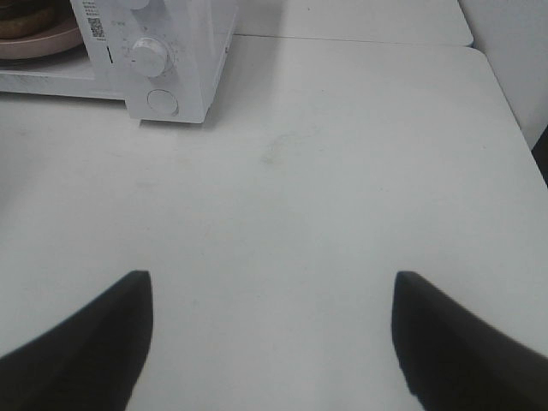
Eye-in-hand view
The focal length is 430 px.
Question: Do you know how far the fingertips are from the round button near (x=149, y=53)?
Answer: Approx. 15.1 inches

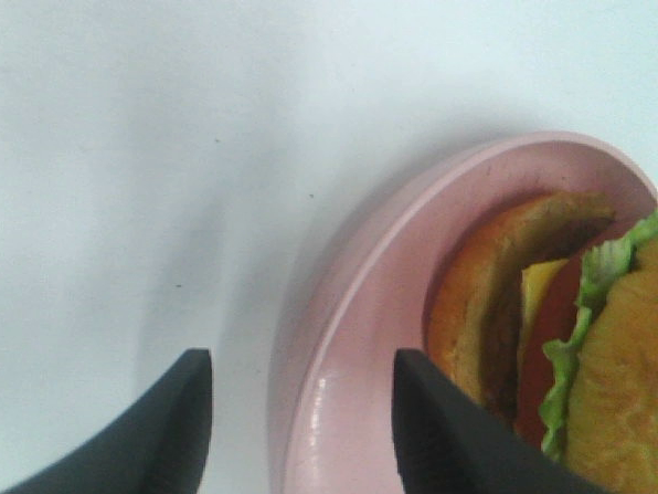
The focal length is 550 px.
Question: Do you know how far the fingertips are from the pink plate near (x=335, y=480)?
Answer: Approx. 3.7 inches

